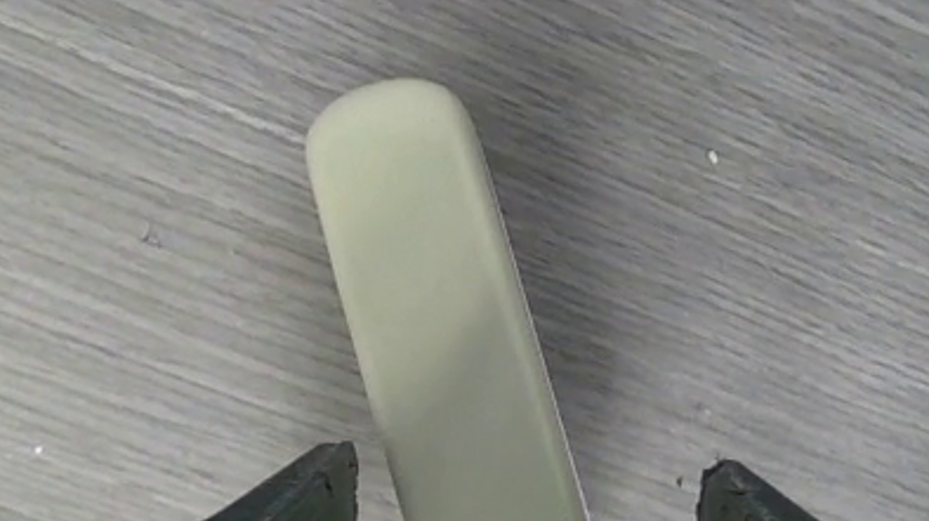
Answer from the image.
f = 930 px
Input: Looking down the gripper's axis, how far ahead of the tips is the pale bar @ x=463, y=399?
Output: Approximately 0.7 centimeters.
